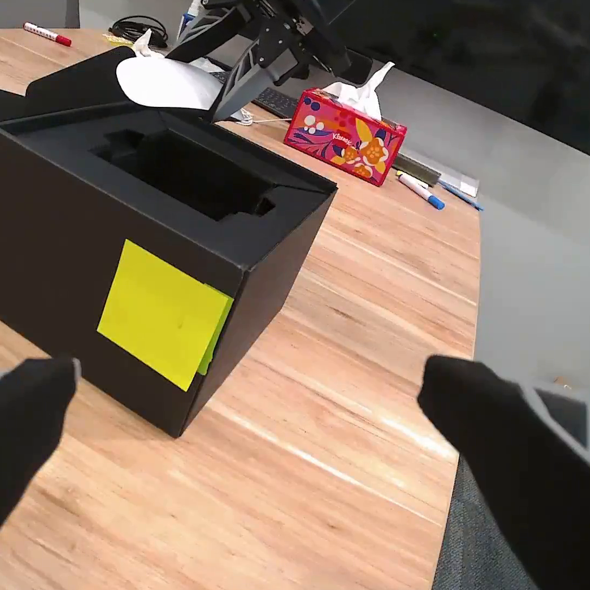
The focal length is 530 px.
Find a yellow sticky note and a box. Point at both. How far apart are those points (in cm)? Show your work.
Yellow sticky note: pixel (164, 316), depth ≈ 35.3 cm
Box: pixel (362, 144), depth ≈ 107.8 cm
Difference in the image plane ≈ 36.3 cm
Depth difference = 107.8 - 35.3 = 72.5 cm
Total distance = sqrt(difference in the image plane^2 + depth difference^2) = sqrt(36.3^2 + 72.5^2) = 81.1 cm
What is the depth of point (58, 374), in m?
0.102
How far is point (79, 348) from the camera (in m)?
0.389
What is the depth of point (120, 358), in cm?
37.3
